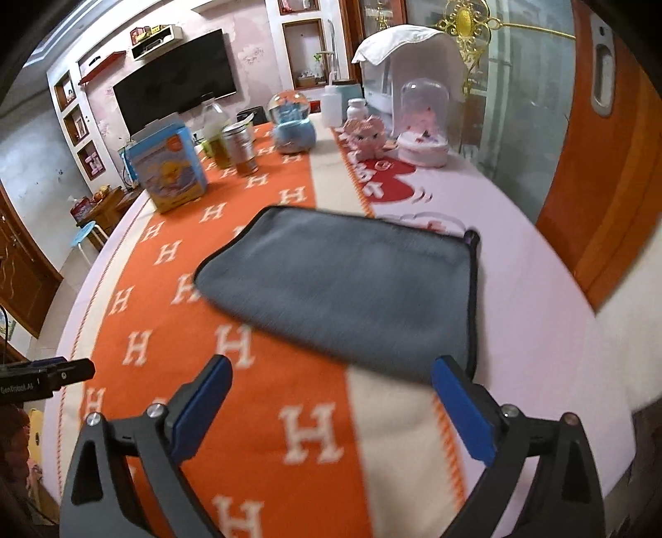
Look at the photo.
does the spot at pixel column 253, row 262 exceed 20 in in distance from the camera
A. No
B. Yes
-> A. No
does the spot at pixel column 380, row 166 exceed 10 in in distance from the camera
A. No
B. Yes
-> B. Yes
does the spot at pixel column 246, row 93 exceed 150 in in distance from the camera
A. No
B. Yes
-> A. No
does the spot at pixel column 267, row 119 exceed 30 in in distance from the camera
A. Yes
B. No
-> A. Yes
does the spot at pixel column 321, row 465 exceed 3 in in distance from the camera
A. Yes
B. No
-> A. Yes
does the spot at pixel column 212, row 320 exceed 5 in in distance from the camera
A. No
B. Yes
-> B. Yes
